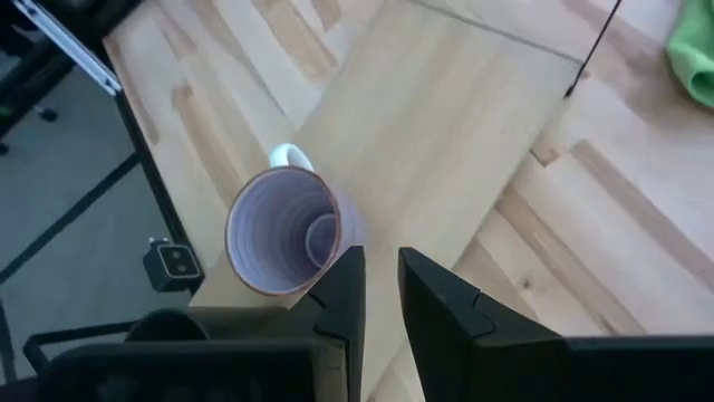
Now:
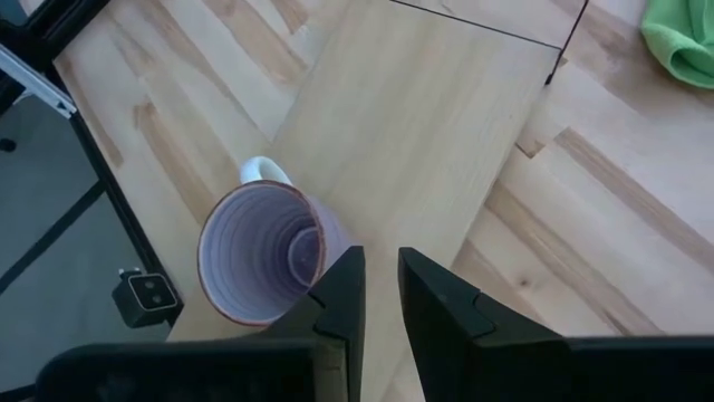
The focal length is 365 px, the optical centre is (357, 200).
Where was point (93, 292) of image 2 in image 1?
[117, 261]
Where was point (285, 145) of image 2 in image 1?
[311, 136]
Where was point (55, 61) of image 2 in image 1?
[104, 41]
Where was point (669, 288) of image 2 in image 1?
[668, 303]
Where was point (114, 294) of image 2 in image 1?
[144, 260]
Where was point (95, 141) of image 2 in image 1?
[135, 118]
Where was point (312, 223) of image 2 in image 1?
[331, 210]
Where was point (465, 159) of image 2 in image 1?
[480, 162]
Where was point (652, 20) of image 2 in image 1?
[678, 40]
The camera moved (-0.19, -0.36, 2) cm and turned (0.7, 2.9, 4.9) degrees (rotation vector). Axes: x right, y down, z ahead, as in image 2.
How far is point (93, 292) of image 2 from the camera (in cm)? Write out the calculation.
Match in image 1: (117, 261)
Lens distortion: small
Without the rotation = (117, 261) rotated by (-0.7, -2.9, -4.9) degrees = (96, 290)
Shift in x = 96 − 93 = 3 px, too small to triangulate
Depth by eye ≈ 152.6 cm
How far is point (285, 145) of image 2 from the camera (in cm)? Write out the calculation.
Match in image 1: (311, 136)
Lens distortion: small
Without the rotation = (311, 136) rotated by (-0.7, -2.9, -4.9) degrees = (287, 145)
Shift in x = 287 − 285 = 2 px, too small to triangulate
Depth by eye ≈ 34.3 cm
